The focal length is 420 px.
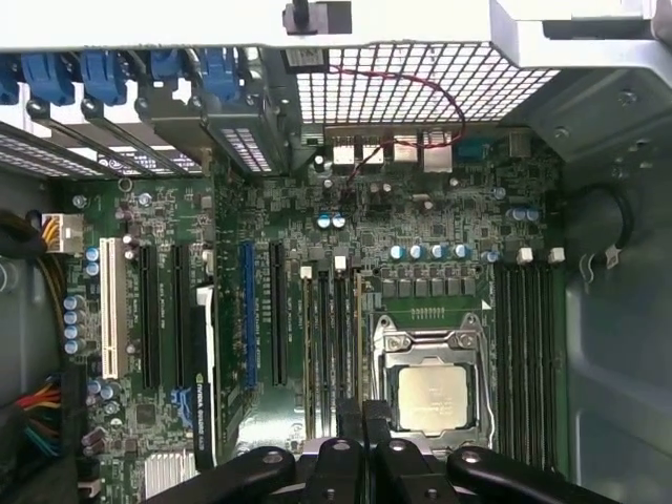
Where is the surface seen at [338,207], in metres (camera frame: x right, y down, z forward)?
(0.003, -0.033, 0.268)

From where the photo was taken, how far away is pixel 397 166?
0.830 feet

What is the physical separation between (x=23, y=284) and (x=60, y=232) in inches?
1.38

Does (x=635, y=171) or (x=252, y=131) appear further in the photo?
(x=635, y=171)

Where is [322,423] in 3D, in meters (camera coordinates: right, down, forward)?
(-0.007, 0.105, 0.264)

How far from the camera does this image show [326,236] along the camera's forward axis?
268 millimetres

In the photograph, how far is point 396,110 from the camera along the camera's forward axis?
0.699ft

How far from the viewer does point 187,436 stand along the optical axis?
0.261m

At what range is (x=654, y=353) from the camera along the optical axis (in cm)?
20.0

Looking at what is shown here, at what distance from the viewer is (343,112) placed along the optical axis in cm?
21.4

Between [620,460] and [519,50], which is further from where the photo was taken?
[620,460]

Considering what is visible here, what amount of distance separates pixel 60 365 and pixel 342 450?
0.223 m

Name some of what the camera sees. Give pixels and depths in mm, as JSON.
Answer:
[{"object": "processor", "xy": [433, 394], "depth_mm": 261}]

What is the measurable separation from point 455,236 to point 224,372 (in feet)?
0.537

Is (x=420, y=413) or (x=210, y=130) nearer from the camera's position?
(x=210, y=130)

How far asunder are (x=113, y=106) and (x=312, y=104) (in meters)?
0.088

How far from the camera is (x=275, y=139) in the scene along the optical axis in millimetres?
201

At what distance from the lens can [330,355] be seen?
0.265 m
